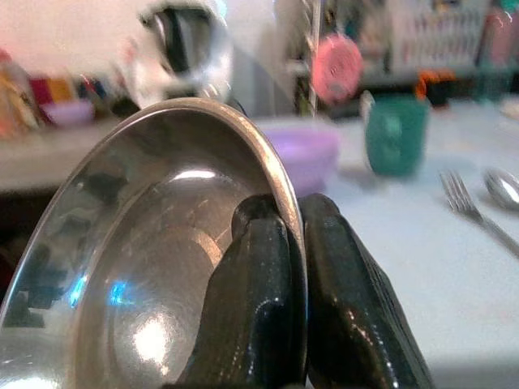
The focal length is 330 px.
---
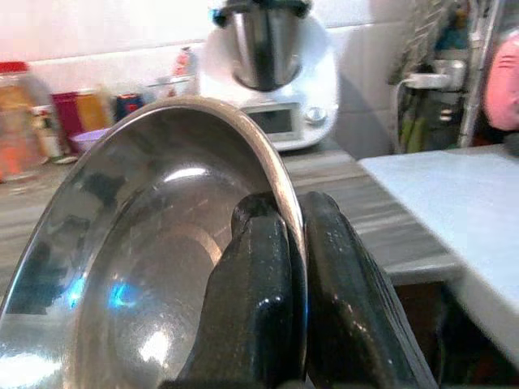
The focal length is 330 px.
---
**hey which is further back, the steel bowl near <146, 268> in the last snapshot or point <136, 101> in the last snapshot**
point <136, 101> in the last snapshot

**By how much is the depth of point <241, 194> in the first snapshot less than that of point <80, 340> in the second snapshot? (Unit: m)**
0.030

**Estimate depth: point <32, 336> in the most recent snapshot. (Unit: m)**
0.160

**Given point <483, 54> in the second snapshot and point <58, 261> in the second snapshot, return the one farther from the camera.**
point <483, 54> in the second snapshot

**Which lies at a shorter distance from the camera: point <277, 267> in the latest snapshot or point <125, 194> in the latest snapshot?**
point <277, 267> in the latest snapshot

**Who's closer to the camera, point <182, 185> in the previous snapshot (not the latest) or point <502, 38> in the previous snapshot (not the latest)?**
point <182, 185> in the previous snapshot (not the latest)

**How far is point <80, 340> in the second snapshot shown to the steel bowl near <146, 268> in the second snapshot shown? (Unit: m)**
0.049

